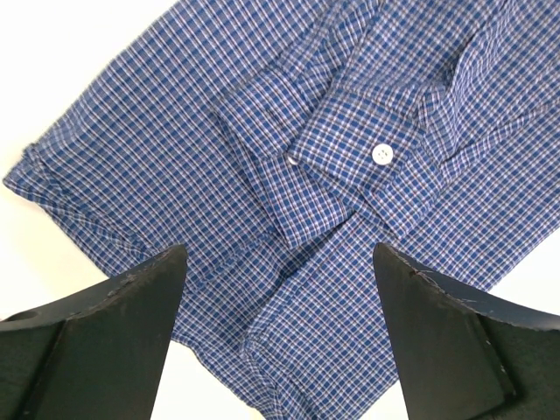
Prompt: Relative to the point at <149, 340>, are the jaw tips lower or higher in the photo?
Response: Higher.

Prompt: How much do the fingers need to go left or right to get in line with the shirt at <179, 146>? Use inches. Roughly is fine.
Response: 3 in to the left.

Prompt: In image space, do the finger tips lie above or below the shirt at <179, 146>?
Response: Below.

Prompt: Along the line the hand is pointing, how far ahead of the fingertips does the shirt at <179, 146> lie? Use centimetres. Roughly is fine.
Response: About 10 cm.

